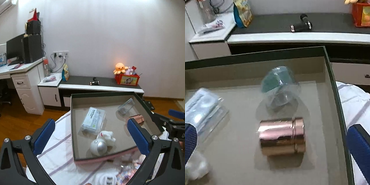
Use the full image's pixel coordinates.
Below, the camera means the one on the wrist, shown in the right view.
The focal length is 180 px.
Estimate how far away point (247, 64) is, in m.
0.308
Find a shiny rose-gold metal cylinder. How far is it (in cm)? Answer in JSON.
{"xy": [282, 136], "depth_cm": 18.9}
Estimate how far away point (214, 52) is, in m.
1.156
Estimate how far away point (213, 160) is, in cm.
22.0
